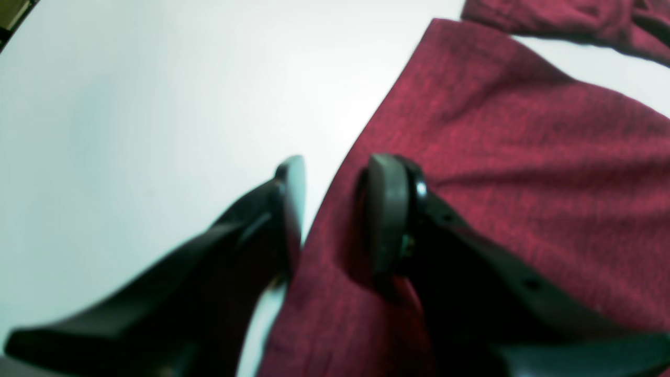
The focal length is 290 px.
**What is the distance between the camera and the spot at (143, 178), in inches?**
5.3 in

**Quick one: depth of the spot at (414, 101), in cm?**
14.0 cm

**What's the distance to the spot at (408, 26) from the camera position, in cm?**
15.5 cm

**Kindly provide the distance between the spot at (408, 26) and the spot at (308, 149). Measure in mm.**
90 mm

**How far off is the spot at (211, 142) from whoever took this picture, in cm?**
13.9 cm

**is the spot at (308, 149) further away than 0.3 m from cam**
no

